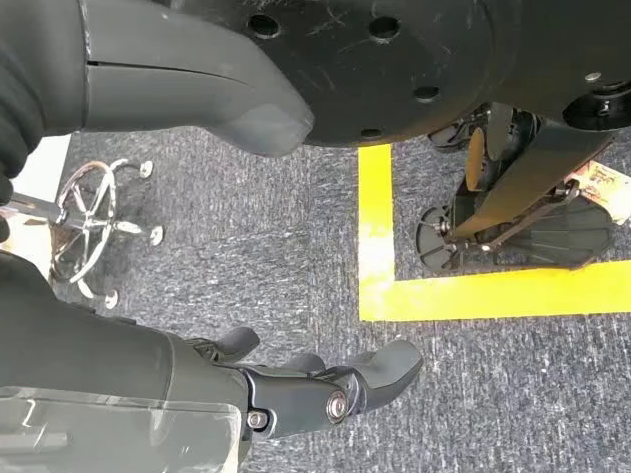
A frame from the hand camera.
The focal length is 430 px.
In terms of distance to the camera, between pixel (x=531, y=411) and pixel (x=420, y=219) the larger belongs to pixel (x=420, y=219).
Measured in 3D, the distance from pixel (x=285, y=325) to pixel (x=420, y=219) is 29.8 cm.
Measured from the camera, the farther of pixel (x=482, y=430) and pixel (x=275, y=281) is pixel (x=275, y=281).
Between pixel (x=285, y=325) and pixel (x=451, y=440), the one that comes first in depth is pixel (x=451, y=440).
The distance from the camera to pixel (x=122, y=261) comes out to 104.9 cm.
